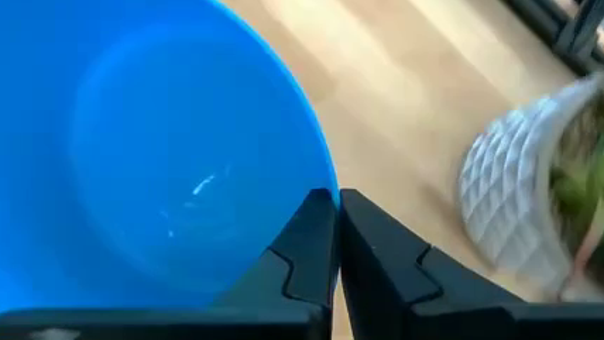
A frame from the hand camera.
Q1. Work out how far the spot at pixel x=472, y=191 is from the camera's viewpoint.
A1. I'd say 312 millimetres.

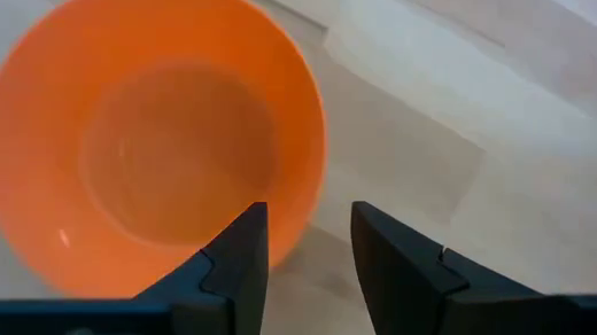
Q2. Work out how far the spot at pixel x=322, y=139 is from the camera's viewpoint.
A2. I'd say 134 millimetres.

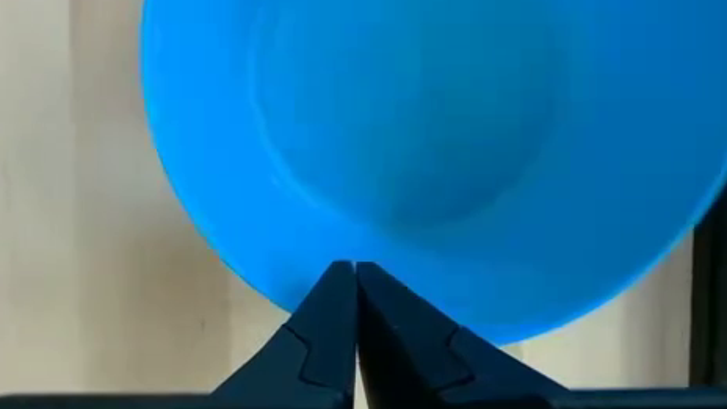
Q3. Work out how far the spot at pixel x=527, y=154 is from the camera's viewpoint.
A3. I'd say 151 millimetres.

